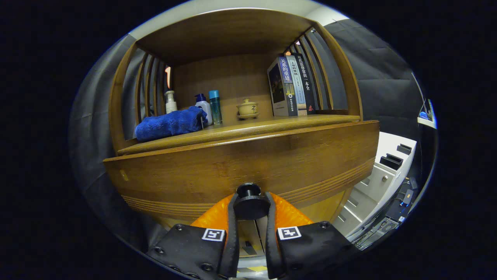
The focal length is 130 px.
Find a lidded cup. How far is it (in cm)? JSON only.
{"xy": [247, 108], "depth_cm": 45.3}
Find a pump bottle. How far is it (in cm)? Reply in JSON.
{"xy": [170, 102], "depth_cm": 39.4}
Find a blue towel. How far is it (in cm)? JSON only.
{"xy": [169, 123], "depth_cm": 22.9}
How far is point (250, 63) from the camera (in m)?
0.483
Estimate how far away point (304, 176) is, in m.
0.162
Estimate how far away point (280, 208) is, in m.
0.102
